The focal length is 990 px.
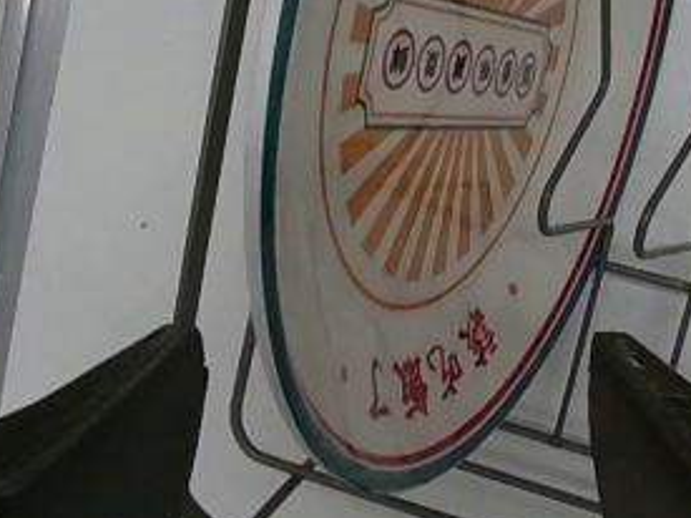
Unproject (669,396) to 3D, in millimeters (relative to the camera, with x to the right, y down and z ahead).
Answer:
(37, 16, 109)

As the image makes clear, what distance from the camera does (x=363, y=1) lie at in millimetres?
184

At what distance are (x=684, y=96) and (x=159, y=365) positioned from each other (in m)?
0.231

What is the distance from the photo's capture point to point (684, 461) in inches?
3.58

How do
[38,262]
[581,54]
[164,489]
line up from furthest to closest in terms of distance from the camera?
[38,262] → [581,54] → [164,489]

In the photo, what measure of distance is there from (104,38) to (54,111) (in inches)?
1.42

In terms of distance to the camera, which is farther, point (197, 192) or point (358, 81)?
point (197, 192)

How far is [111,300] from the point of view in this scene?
1.287 ft

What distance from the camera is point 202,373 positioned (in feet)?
0.520

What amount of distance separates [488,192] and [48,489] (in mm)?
180

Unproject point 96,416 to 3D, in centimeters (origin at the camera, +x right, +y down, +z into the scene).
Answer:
(-2.7, 1.7, 10.9)

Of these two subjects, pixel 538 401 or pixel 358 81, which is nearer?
pixel 358 81

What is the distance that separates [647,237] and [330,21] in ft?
0.588

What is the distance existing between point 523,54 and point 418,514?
0.594 feet

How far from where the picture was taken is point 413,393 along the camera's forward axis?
24.0 cm

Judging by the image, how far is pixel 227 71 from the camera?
0.361m

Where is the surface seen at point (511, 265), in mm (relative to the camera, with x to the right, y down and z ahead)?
(47, 2, 278)

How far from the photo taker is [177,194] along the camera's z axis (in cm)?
37.6

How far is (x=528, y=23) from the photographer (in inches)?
9.80

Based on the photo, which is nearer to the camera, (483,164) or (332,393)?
(332,393)

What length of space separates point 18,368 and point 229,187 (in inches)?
4.83

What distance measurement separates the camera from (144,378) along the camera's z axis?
0.412ft

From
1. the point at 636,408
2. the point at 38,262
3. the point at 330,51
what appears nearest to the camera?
the point at 636,408
